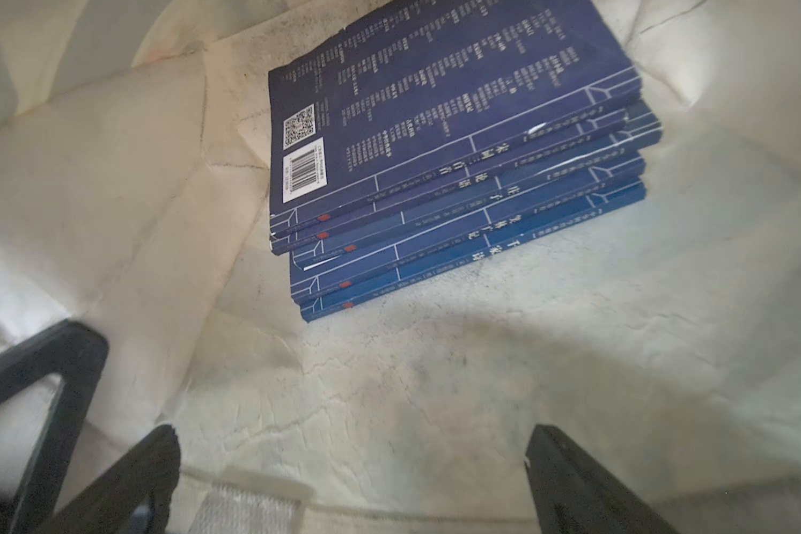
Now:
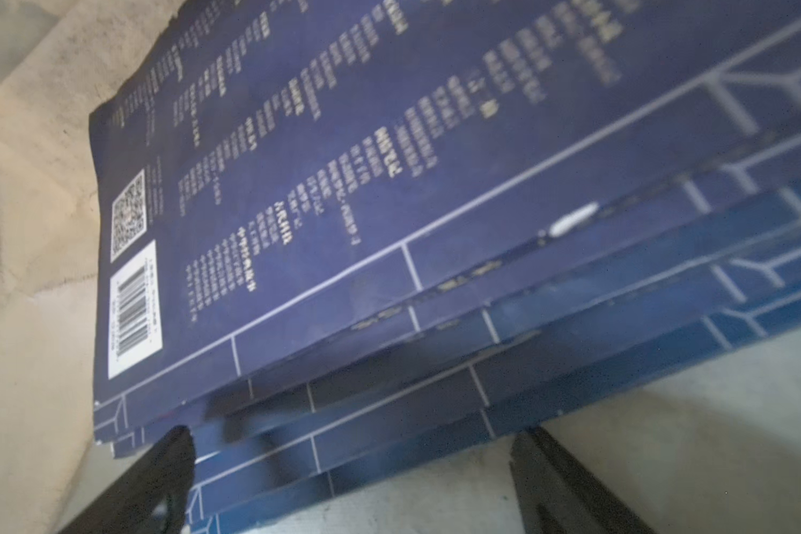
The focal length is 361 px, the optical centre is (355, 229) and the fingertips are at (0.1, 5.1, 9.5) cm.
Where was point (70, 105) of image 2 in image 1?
[258, 59]
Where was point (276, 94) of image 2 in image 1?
[411, 75]
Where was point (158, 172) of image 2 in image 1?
[325, 105]
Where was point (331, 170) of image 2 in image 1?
[438, 108]
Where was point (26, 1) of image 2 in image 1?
out of view
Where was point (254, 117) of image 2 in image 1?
[396, 84]
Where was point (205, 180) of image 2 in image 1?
[361, 110]
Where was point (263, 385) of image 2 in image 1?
[385, 201]
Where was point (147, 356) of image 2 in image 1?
[315, 189]
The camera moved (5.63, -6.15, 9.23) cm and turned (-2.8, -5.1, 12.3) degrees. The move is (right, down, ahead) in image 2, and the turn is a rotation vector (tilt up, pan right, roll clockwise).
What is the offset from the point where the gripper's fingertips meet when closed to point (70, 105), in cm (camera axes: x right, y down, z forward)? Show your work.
Match in image 1: (258, 59)
Lens distortion: small
Corrected for the turn = (258, 59) rotated by (2.8, 5.1, -12.3) degrees = (254, 63)
Disparity in x = 254 - 70 = 184 px
Pixels from centre = 254 - 355 = -101 px
Depth = (focal length * move right - pixels from centre * move ahead) / disparity = (361 * 5.63 - (-101) * 9.23) / 184 = (2032.43 - (-932.23)) / 184 = 2964.66 / 184 = 16.1 cm
Right of the camera ~ -12.7 cm
Down from the camera ~ -5.2 cm
Offset = (right, down, depth) - fingertips = (-12.7, -5.2, 16.1) - (0.1, 5.1, 9.5) = (-12.8, -10.3, 6.6) cm
If I closed now, would that point be between the fingertips? no
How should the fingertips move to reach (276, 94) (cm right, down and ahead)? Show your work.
Match in image 1: (411, 75)
Lens distortion: small
Corrected for the turn = (411, 75) rotated by (2.8, 5.1, -12.3) degrees = (408, 39)
Disparity in x = 408 - 276 = 132 px
Pixels from centre = 408 - 355 = 53 px
Depth = (focal length * move right - pixels from centre * move ahead) / disparity = (361 * 5.63 - 53 * 9.23) / 132 = (2032.43 - 489.19) / 132 = 1543.24 / 132 = 11.7 cm
Right of the camera ~ -2.6 cm
Down from the camera ~ -4.1 cm
Offset = (right, down, depth) - fingertips = (-2.6, -4.1, 11.7) - (0.1, 5.1, 9.5) = (-2.7, -9.2, 2.2) cm
If I closed now, would that point be between the fingertips? no
